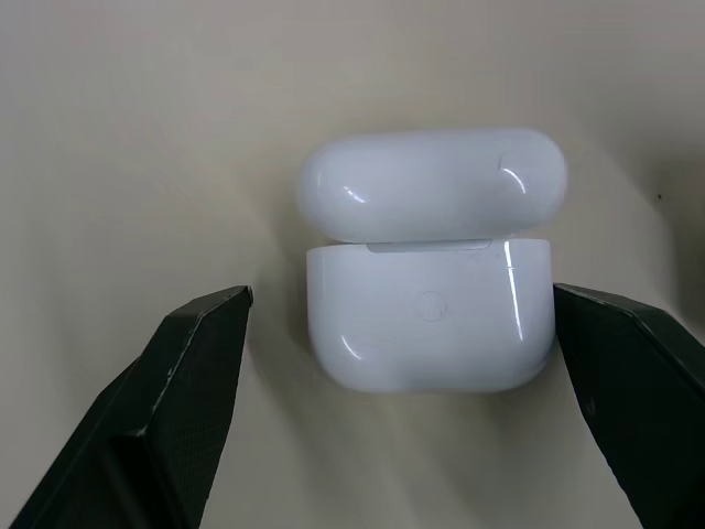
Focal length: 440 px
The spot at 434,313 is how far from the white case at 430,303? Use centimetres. 0.2
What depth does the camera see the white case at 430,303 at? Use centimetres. 8.7
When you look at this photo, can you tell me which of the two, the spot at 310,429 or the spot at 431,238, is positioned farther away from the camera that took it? spot at 310,429
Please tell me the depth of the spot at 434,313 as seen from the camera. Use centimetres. 8.7
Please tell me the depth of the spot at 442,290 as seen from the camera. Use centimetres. 8.7
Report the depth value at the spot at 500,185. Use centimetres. 7.9
